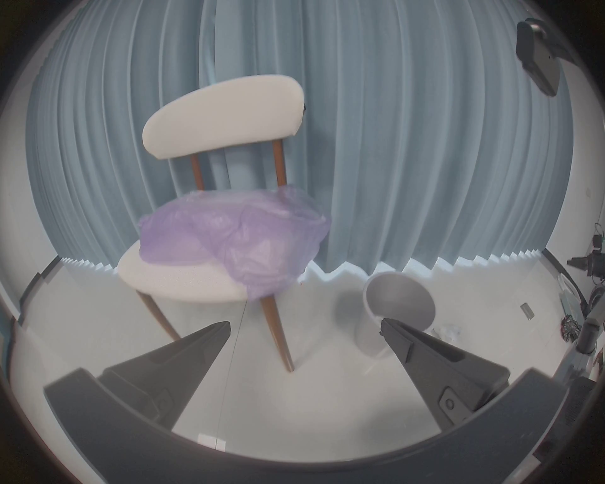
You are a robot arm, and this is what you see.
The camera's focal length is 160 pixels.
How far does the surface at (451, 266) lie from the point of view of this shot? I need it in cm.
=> 78.3
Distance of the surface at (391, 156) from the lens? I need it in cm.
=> 46.6
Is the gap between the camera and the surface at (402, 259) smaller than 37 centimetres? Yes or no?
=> No.
